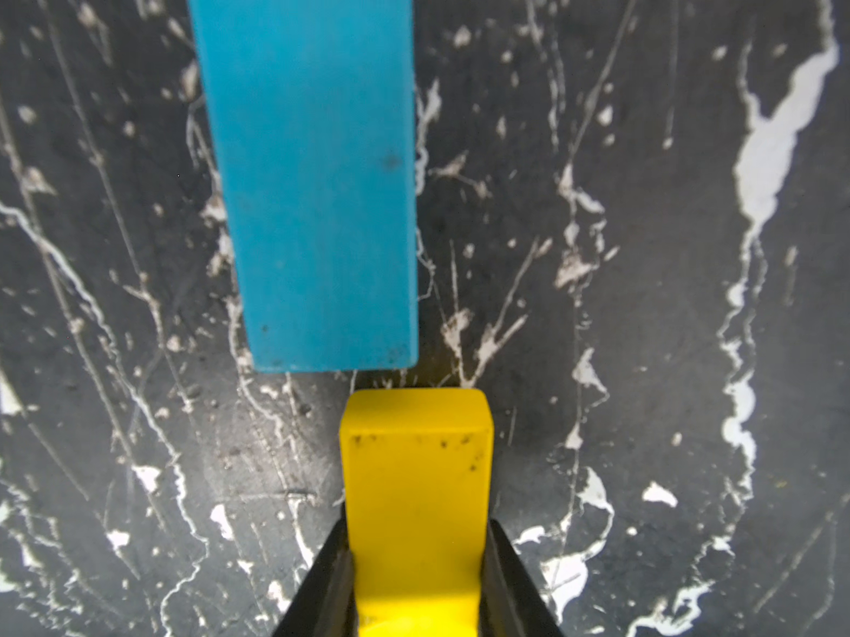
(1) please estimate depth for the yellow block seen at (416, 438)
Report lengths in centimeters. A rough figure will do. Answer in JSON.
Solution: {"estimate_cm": 6}
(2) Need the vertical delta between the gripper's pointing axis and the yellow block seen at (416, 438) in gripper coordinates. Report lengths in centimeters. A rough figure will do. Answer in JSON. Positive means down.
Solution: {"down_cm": -4}
